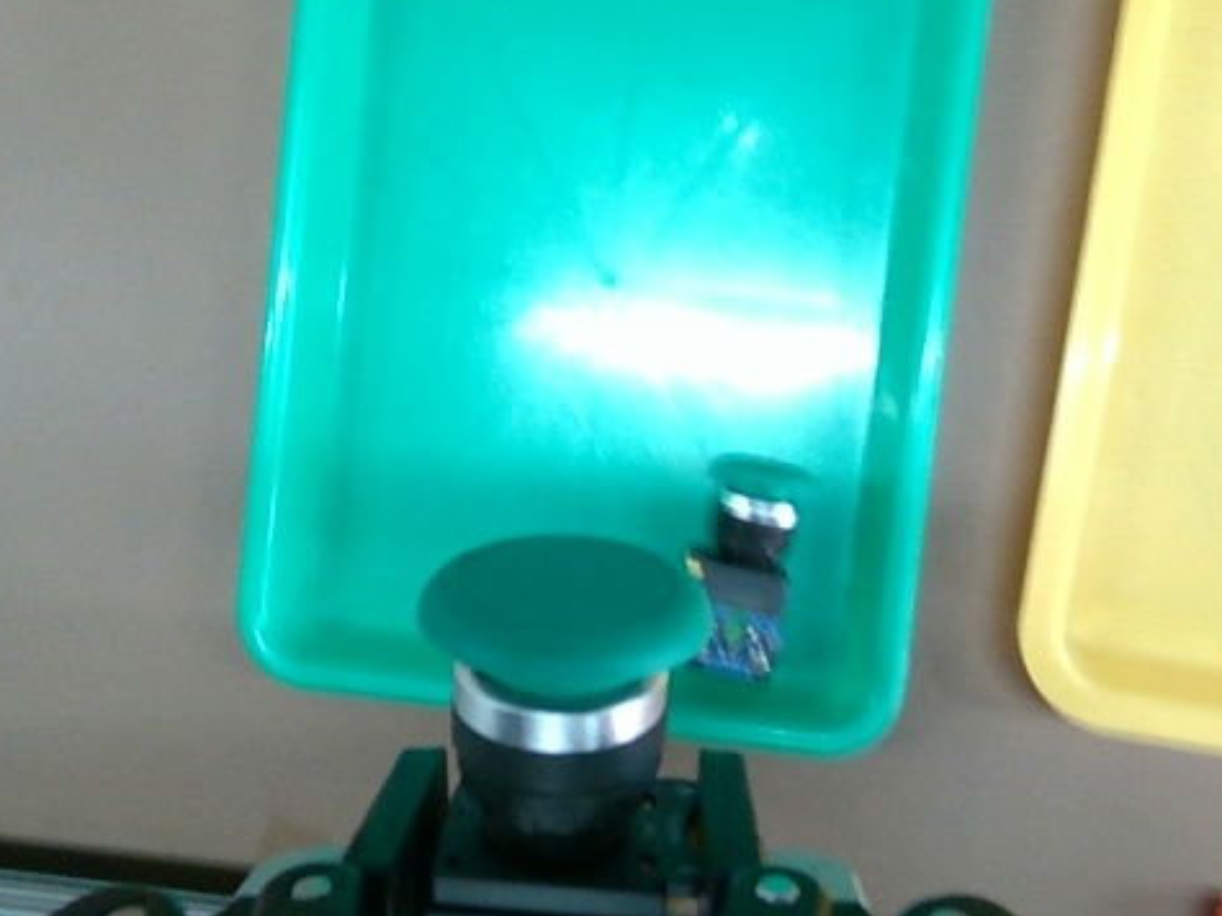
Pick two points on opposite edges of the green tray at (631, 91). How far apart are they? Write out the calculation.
Actual size ≈ 24.9 cm
Edge pixels: (275, 228), (948, 302)
Apparent size = √((948 - 275)² + (302 - 228)²) = 677 px
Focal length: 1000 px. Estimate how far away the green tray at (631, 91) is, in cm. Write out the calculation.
Depth = focal length × actual size / apparent size = 1000 × 24.9 / 677 = 36.8 cm
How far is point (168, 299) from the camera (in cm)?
39.8
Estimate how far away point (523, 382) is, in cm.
39.0
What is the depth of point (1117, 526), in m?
0.38
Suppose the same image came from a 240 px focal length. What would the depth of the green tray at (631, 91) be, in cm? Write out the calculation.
Depth = focal length × actual size / apparent size = 240 × 24.9 / 677 = 8.8 cm
